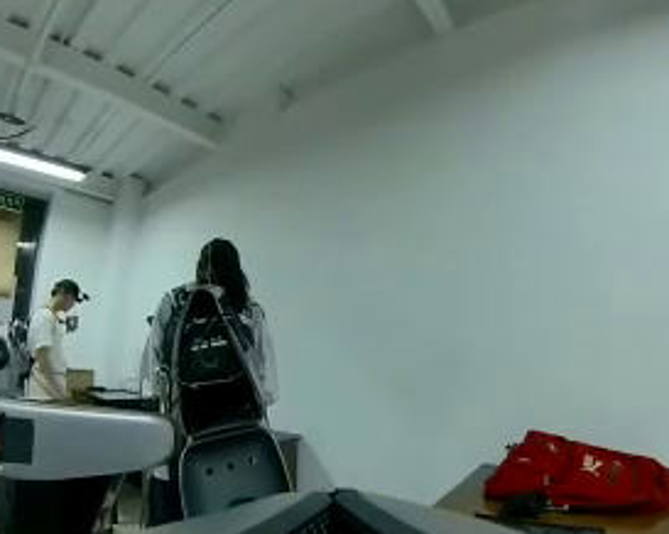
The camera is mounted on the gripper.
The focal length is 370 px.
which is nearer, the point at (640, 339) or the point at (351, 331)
point at (640, 339)
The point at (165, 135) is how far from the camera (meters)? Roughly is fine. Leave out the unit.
2.9
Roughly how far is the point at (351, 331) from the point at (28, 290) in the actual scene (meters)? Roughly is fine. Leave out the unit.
3.4
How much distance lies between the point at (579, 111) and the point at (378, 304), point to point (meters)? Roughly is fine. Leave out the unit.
1.2
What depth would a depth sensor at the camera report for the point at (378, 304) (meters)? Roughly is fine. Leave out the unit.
1.6
